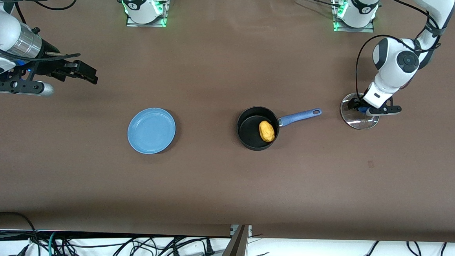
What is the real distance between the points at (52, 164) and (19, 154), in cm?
14.9
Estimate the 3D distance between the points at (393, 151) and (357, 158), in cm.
15.3
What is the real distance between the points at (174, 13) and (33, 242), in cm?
111.7
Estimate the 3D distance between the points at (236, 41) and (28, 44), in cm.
83.6
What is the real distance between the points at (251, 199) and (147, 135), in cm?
50.6
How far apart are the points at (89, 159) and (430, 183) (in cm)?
137.3
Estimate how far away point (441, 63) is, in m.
1.193
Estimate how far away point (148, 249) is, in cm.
94.8
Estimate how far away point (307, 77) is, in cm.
116.5
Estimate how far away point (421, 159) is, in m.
1.048
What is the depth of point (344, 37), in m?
1.228
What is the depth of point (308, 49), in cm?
121.0
